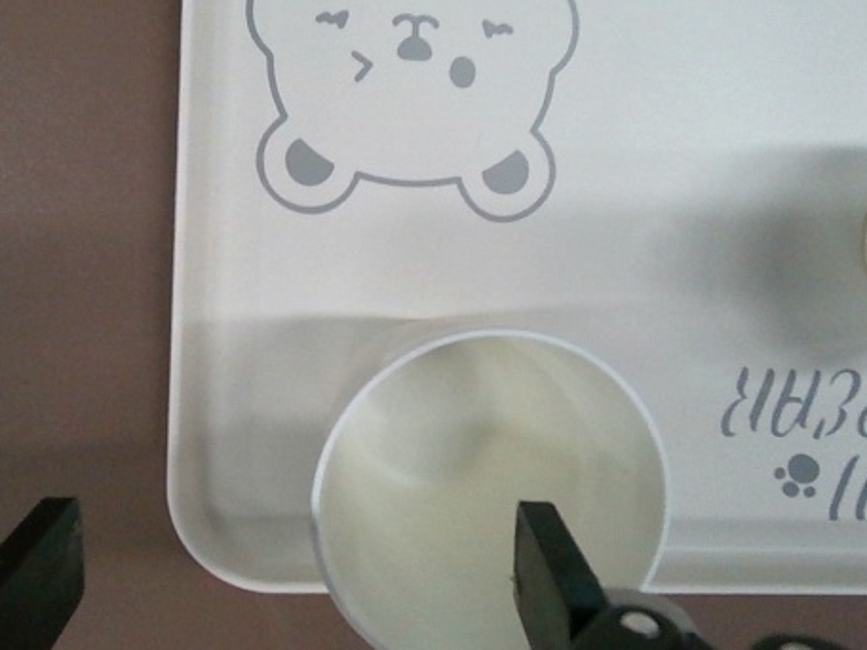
In this view, is the tray located at (597, 113) located to the left of the fingertips?
Options: Yes | No

No

Are the gripper's fingertips right or left of the cup located at (483, 420) from this viewpoint?
Options: right | left

left

Does a forward move of 0.13 meters take the gripper's fingertips past the tray located at (597, 113)?
Options: No | Yes

Yes

